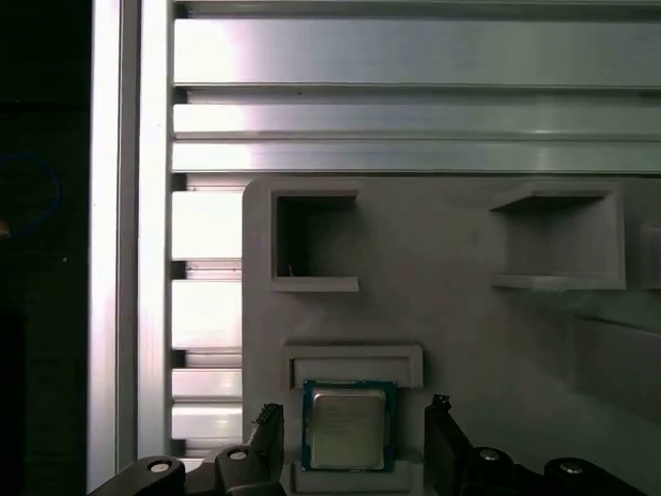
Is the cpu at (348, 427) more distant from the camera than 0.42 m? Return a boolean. false
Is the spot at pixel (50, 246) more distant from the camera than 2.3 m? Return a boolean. false
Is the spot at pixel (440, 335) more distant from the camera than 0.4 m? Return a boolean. false
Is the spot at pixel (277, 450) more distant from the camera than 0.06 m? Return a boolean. true
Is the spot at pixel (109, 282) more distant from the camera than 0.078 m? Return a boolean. true
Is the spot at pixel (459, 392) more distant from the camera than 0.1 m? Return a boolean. true
